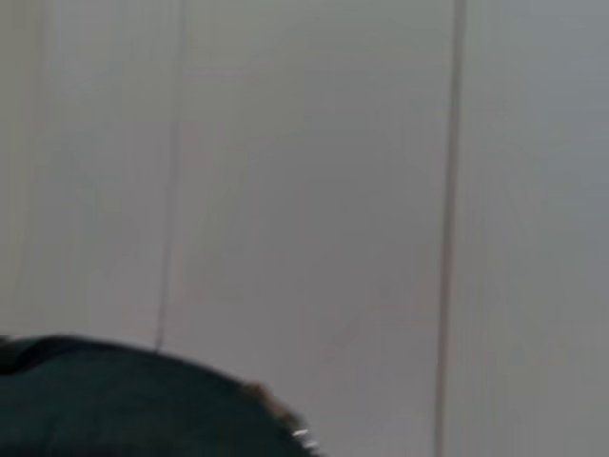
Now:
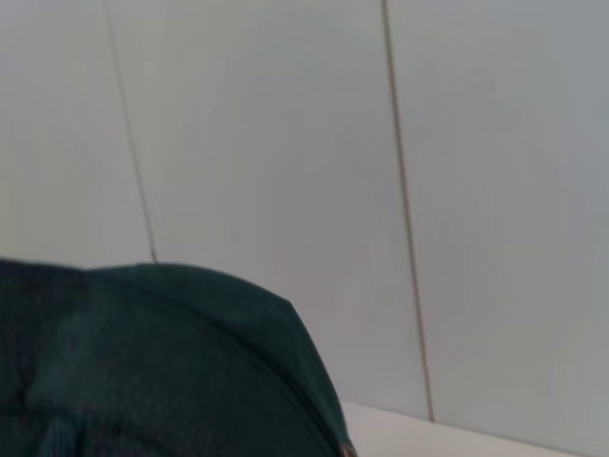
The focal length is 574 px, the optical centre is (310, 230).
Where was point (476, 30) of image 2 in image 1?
[543, 228]
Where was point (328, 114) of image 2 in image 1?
[378, 266]
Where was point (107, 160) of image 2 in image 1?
[140, 253]
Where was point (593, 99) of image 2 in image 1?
out of view
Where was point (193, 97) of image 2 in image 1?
[246, 216]
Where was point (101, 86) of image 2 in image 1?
[157, 184]
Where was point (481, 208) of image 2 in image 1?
[519, 400]
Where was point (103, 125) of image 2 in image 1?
[147, 219]
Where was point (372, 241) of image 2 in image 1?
[396, 404]
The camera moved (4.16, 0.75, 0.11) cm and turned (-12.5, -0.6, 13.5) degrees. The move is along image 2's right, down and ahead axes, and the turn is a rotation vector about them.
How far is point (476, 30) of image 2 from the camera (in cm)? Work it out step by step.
Same point in image 1: (543, 228)
Lens distortion: small
Corrected for the turn = (543, 228) rotated by (12.5, 0.6, -13.5) degrees = (536, 43)
Shift in x = 536 − 476 = 60 px
Pixels from centre = 536 − 310 = 226 px
Depth = (focal length × move right − pixels from centre × move ahead) ÷ shift = (574 × 4.16 − 226 × 0.11) ÷ 60 = (2387.84 − 24.86) ÷ 60 = 2362.98 ÷ 60 = 39.4 cm
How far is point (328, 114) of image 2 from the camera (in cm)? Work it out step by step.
Same point in image 1: (378, 266)
Lens distortion: small
Corrected for the turn = (378, 266) rotated by (12.5, 0.6, -13.5) degrees = (377, 123)
Shift in x = 377 − 328 = 49 px
Pixels from centre = 377 − 310 = 67 px
Depth = (focal length × move right − pixels from centre × move ahead) ÷ shift = (574 × 4.16 − 67 × 0.11) ÷ 49 = (2387.84 − 7.37) ÷ 49 = 2380.47 ÷ 49 = 48.6 cm
